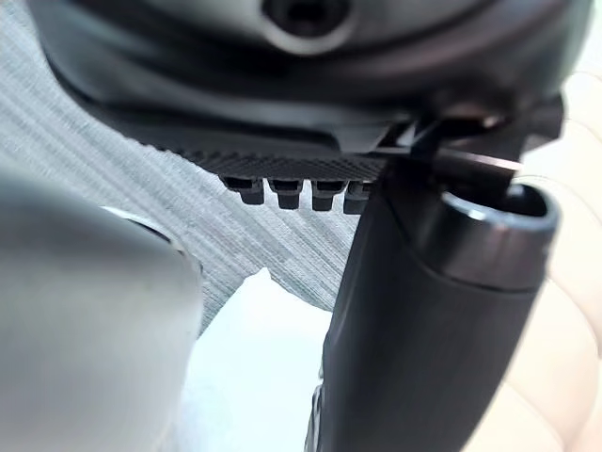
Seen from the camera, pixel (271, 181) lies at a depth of 110 mm.
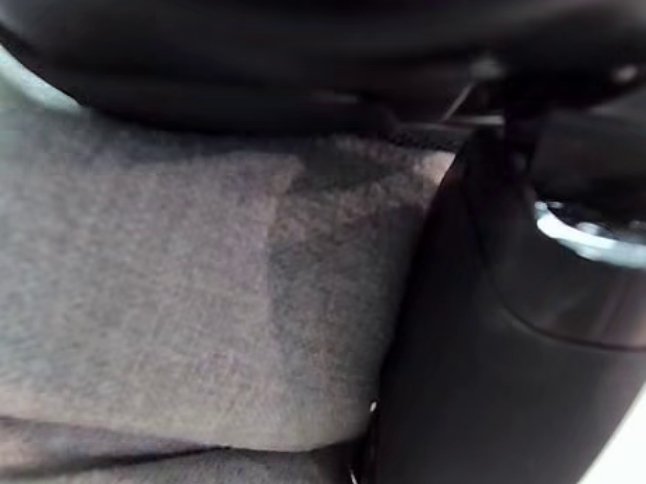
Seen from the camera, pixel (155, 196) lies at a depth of 65 mm.
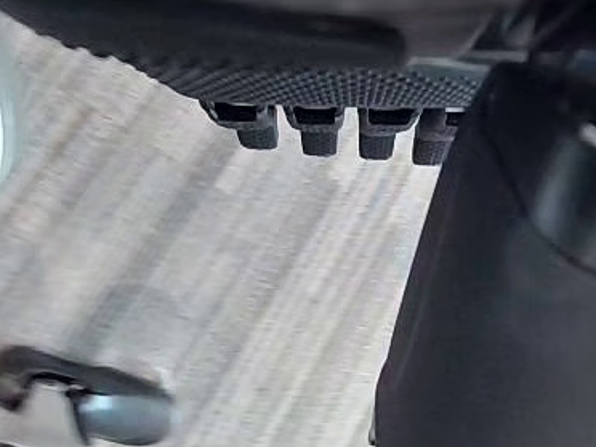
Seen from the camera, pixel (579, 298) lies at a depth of 44 mm.
